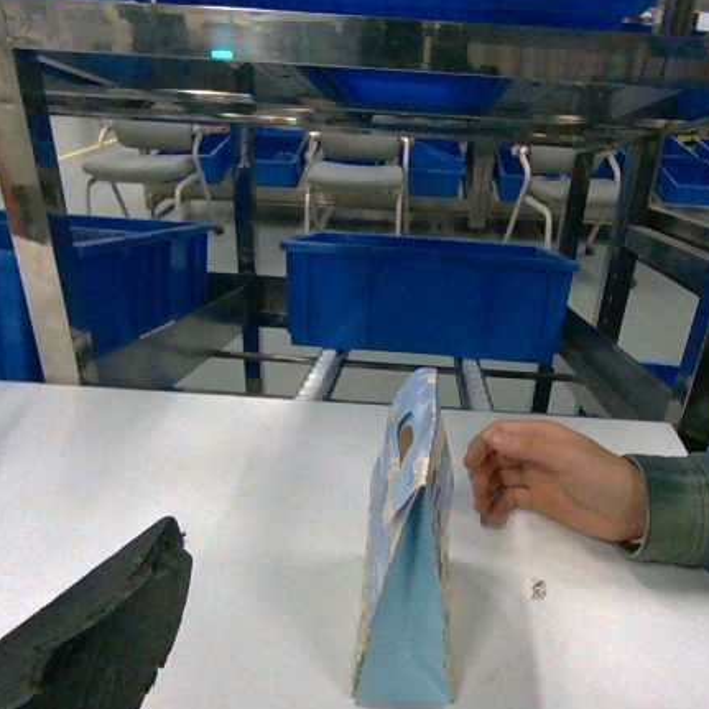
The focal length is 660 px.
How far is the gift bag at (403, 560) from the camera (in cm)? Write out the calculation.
True span ≈ 17.5 cm
Edges: (403, 385), (403, 701)
Span in the image = 701 - 385 = 316 px
Distance from the camera = focal length * true span / span in the image = 660 * 17.5 / 316 = 36.6 cm
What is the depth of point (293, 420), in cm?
62.5
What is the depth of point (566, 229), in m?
1.233
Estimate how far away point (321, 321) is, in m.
1.061
